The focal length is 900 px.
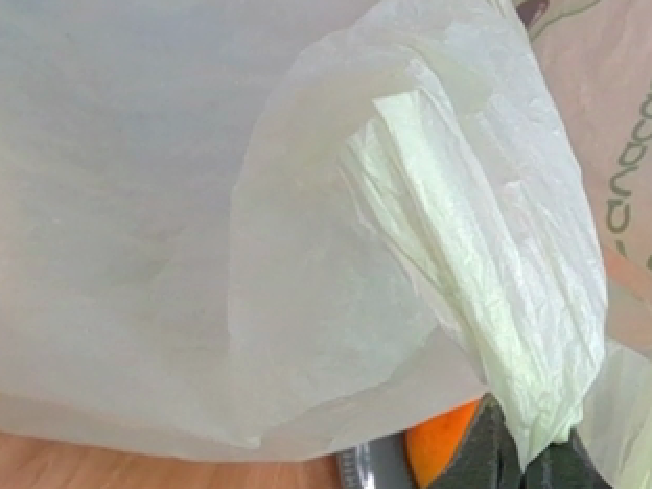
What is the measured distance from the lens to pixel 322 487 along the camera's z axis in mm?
365

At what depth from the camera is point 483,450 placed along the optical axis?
115 mm

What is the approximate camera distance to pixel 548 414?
0.389 ft

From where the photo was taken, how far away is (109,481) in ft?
1.162

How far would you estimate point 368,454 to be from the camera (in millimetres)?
354

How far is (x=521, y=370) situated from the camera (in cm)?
11.9

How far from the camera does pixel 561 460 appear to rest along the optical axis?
10.8cm
